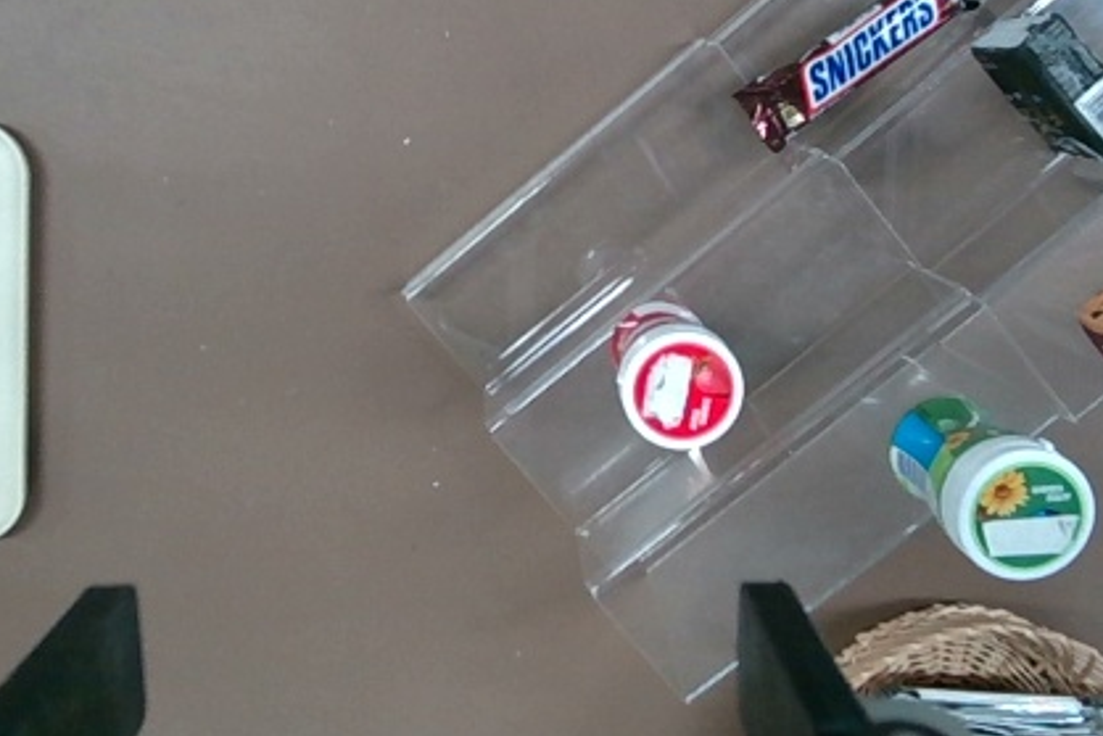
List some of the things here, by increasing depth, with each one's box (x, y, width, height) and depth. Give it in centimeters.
white jar with green label: [889, 396, 206, 184]; 37.6 cm
white jar with red lid label: [612, 301, 132, 150]; 41.2 cm

